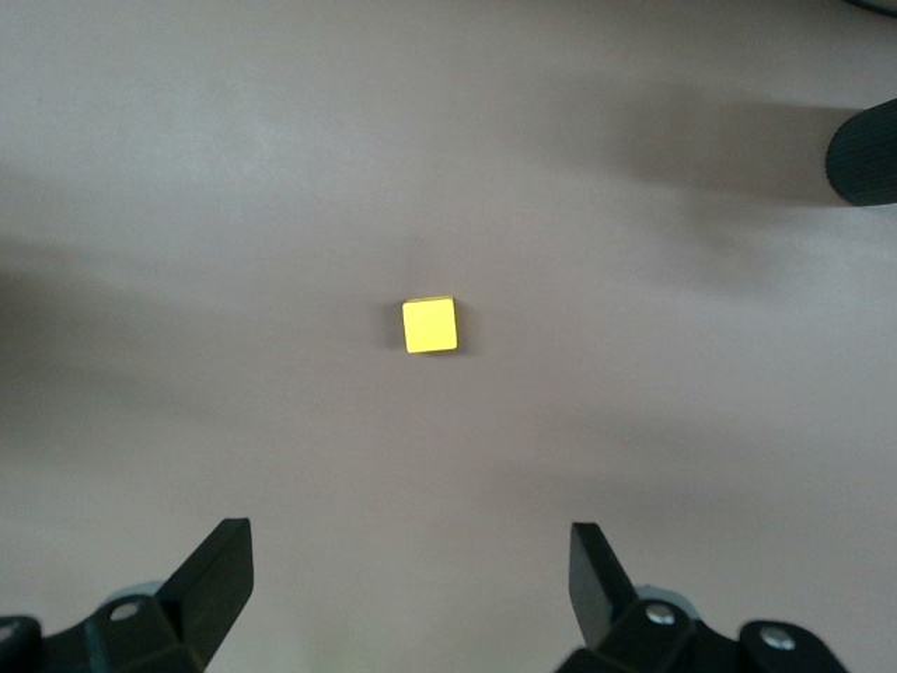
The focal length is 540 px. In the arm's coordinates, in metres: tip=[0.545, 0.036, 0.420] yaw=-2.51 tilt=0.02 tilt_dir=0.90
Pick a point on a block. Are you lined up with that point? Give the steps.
Block: pixel (430, 330)
Going straight down, the gripper lands at: (447, 345)
Gap right in the image ≈ -0.015 m
Gap up in the image ≈ 0.022 m
Image right, in the arm's axes = (cos(yaw), sin(yaw)) = (cos(-2.51), sin(-2.51)) = (-0.807, -0.590)
Image up, in the arm's axes = (-sin(yaw), cos(yaw)) = (0.590, -0.807)
Move = gap right × image right + gap up × image up = -0.015 × (-0.807, -0.590) + 0.022 × (0.590, -0.807) = (0.025, -0.009) m
Goal = tip + move = (0.545, 0.036) + (0.025, -0.009) = (0.570, 0.027) m
Length of the move = √(0.025² + (-0.009)²) = 0.027 m
Lined up (within 0.02 m)? 0.027 ≥ 0.02, so no
